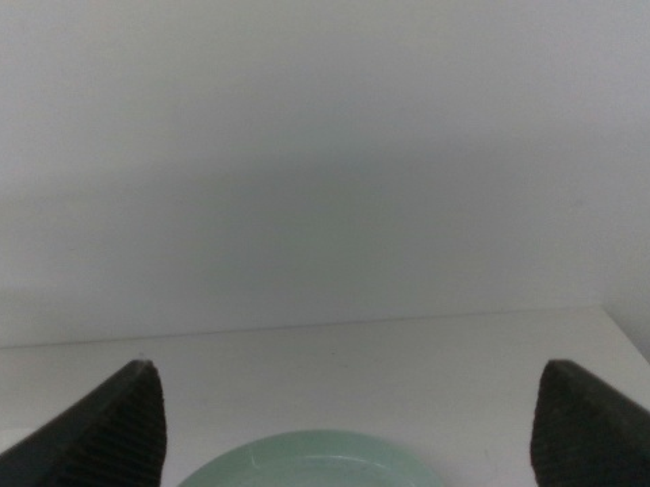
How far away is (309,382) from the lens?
0.555m

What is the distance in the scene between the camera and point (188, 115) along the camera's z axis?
0.600 metres

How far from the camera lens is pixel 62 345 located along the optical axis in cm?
69.0

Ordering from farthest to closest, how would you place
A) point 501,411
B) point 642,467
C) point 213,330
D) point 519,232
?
1. point 213,330
2. point 519,232
3. point 501,411
4. point 642,467

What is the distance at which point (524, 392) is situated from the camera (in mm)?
505

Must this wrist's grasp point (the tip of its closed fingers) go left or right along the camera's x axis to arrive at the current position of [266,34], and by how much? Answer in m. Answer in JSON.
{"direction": "left", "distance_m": 0.059}

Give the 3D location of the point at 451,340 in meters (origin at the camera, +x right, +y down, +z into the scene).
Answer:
(0.125, 0.095, 0.607)

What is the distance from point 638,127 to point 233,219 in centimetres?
40.0

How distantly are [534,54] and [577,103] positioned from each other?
0.062 meters

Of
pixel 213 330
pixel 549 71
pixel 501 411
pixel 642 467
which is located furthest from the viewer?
pixel 213 330

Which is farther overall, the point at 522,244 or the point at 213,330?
the point at 213,330

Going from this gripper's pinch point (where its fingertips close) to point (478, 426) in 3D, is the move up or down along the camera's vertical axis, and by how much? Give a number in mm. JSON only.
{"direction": "down", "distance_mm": 105}

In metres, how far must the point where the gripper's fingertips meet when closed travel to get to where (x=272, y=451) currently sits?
0.345

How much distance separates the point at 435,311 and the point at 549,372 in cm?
55.0

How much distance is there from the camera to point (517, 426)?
46.0cm

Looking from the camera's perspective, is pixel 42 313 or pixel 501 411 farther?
pixel 42 313

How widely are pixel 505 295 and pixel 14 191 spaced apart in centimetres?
52.6

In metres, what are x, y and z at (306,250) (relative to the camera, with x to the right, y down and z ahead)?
(-0.019, 0.008, 0.640)

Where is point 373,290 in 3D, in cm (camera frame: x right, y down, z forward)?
(5.1, 5.0, 65.2)

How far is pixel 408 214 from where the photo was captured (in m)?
0.623

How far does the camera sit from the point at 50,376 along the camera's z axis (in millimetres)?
618

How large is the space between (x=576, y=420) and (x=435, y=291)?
55.2 centimetres

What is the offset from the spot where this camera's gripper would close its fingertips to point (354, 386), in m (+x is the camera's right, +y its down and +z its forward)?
(0.022, 0.094, 0.423)

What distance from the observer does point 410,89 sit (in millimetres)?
583

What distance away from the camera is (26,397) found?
1.906 feet

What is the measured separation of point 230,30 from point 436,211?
10.46 inches

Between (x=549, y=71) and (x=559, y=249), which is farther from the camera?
(x=559, y=249)
